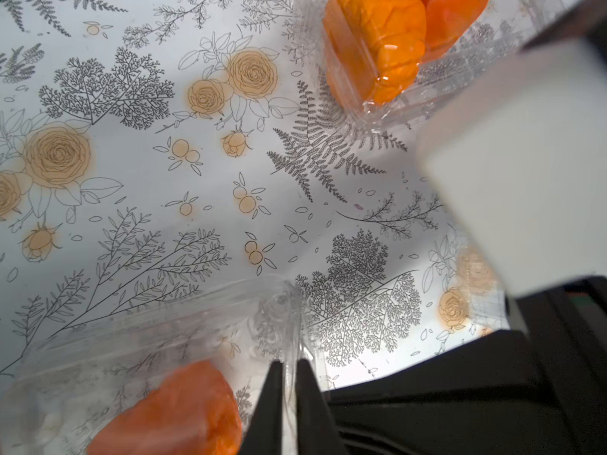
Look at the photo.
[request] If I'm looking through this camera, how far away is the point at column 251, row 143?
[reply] 193 mm.
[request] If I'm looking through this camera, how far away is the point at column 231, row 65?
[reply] 197 mm.
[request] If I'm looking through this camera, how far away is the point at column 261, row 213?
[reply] 189 mm.
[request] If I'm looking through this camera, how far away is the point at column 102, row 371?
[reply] 152 mm.
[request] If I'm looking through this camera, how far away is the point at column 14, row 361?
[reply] 141 mm.
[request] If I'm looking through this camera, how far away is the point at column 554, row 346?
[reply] 76 mm.
